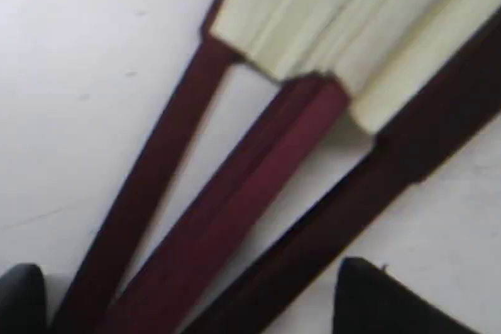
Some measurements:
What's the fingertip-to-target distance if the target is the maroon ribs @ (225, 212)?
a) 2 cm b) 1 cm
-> a
